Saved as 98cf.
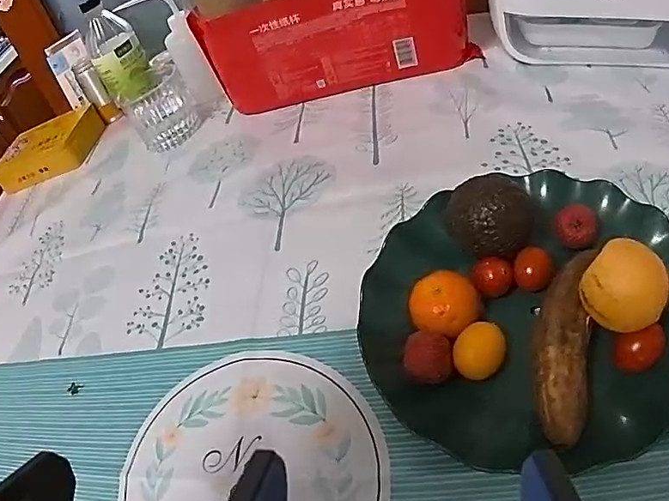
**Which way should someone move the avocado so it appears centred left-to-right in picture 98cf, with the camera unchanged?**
Left.

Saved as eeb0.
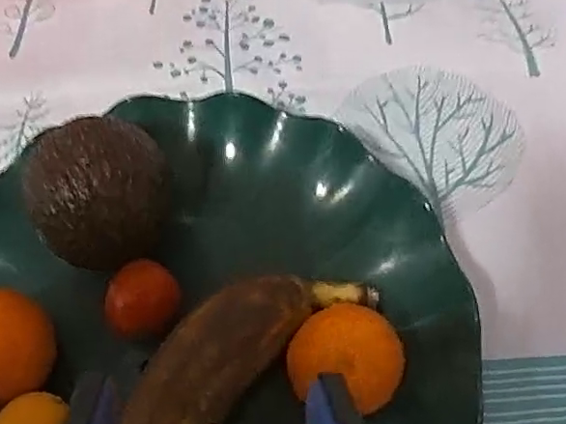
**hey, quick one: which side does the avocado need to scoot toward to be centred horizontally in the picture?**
Right.

